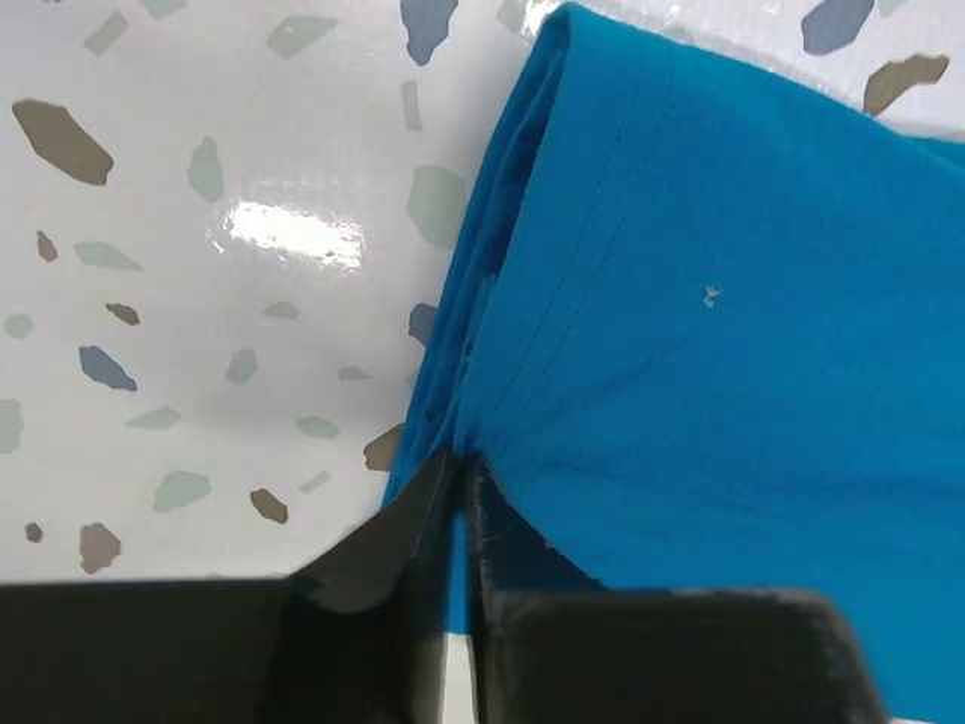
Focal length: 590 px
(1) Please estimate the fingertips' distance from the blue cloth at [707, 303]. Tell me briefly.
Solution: Estimated at 0.075 m.
